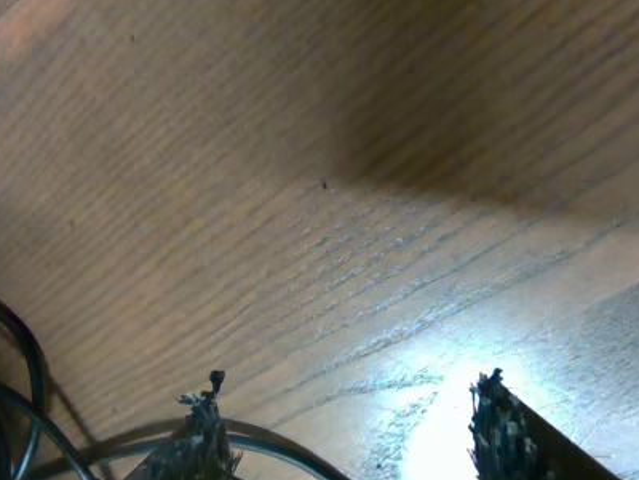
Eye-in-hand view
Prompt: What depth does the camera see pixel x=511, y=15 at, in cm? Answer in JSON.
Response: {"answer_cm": 14.7}

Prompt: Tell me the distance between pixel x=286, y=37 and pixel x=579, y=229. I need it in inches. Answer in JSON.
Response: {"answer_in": 4.2}

